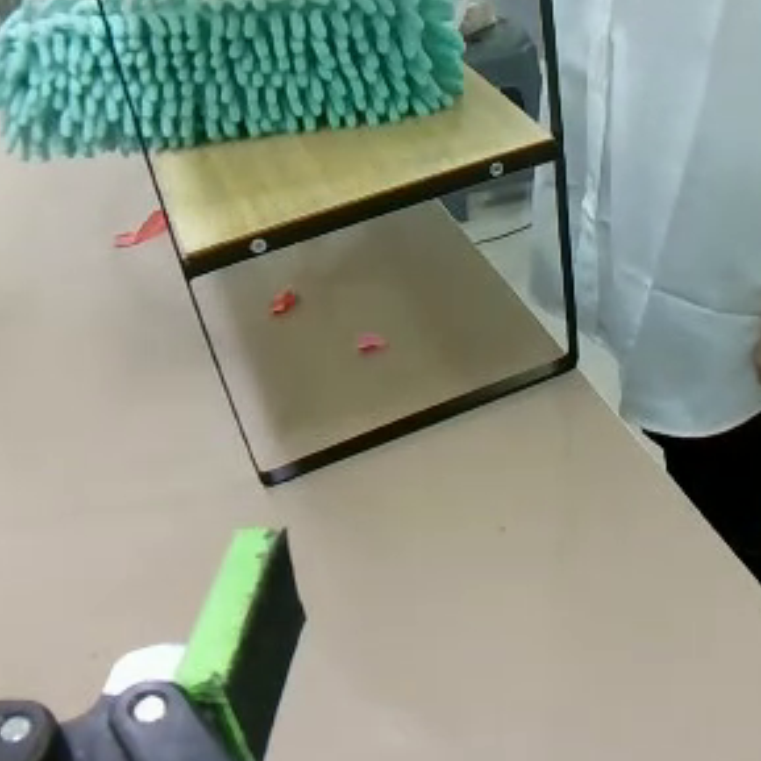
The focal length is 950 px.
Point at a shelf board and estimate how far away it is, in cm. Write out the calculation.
Position in the image: (275, 190)
Opposite edges: (170, 217), (512, 105)
Size in pixels = √((512 - 170)² + (217 - 105)²) = 360 px
Actual size ≈ 19.7 cm
Distance = focal length · actual size / size in pixels = 950 · 19.7 / 360 = 52.0 cm
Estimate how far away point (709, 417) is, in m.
0.749
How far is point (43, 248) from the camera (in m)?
0.771
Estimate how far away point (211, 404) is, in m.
0.589
